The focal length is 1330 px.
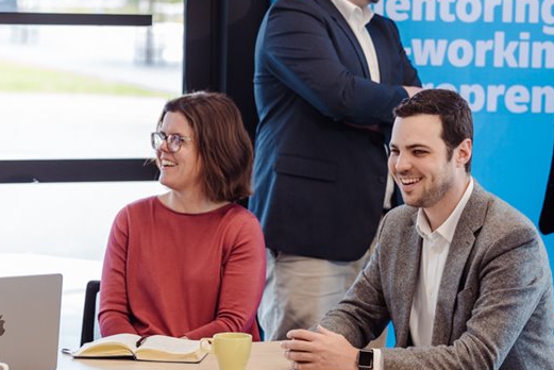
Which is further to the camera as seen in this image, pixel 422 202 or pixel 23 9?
pixel 23 9

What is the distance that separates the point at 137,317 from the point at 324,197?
87cm

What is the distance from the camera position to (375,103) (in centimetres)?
402

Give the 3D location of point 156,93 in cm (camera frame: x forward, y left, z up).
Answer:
(458, 41, 32)

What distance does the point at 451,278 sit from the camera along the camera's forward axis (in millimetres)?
3103

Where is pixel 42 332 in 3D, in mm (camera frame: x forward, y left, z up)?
(2776, 490, -307)

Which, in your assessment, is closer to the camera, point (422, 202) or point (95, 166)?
point (422, 202)

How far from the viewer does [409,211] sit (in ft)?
10.9

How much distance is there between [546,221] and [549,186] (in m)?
0.11

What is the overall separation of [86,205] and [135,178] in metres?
0.19

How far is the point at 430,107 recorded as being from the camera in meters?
3.28

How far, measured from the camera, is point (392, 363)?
9.27 ft

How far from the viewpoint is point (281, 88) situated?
421 cm

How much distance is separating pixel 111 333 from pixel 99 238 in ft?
3.63

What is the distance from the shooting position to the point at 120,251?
3587 mm

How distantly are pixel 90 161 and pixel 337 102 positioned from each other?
97 centimetres

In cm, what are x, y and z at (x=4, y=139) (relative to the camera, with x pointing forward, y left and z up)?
(445, 91, 15)

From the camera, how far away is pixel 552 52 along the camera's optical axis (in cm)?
454

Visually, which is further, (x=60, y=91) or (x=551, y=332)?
(x=60, y=91)

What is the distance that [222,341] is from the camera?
8.91 feet

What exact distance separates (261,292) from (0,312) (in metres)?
1.02
